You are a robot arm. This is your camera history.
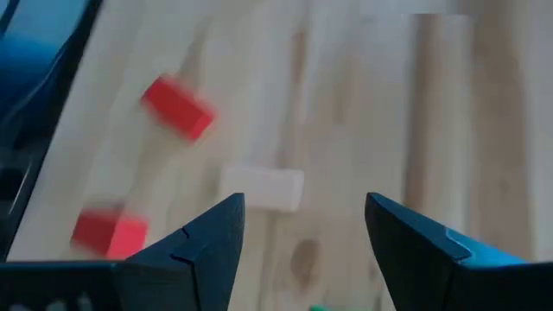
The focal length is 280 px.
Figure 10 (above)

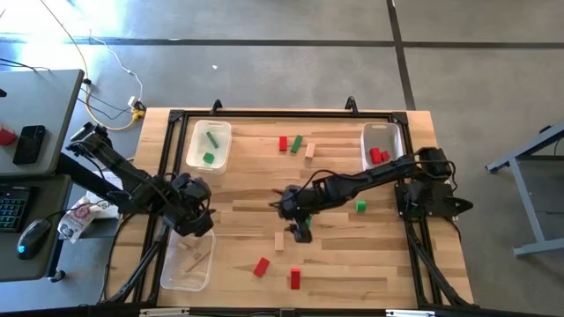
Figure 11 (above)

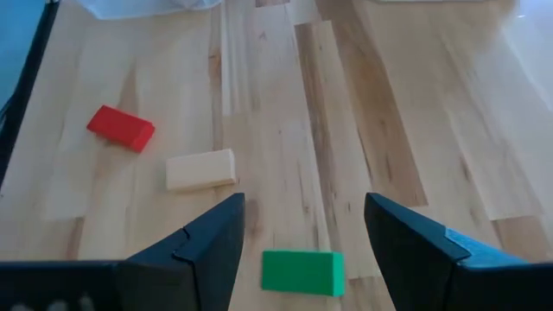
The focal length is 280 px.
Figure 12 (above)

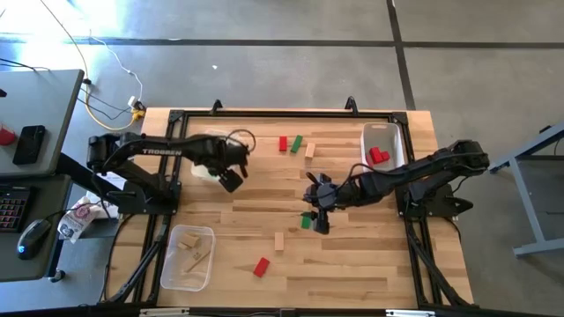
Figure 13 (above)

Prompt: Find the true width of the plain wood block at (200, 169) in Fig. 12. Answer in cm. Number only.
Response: 3.3

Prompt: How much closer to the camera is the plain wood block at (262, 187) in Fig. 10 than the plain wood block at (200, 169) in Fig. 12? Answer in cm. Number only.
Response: 4.5

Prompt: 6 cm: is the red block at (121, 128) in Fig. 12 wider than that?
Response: nope

